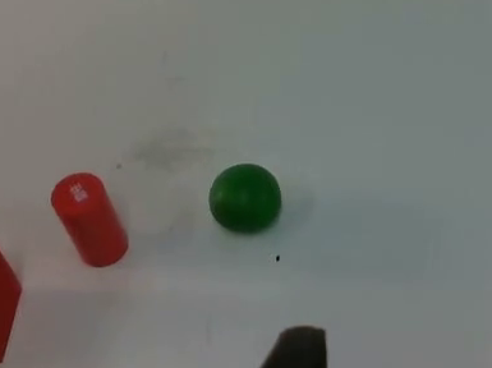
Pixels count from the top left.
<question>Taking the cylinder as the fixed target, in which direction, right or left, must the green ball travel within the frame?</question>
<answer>Left.</answer>
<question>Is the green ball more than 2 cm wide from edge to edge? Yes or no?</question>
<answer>Yes.</answer>
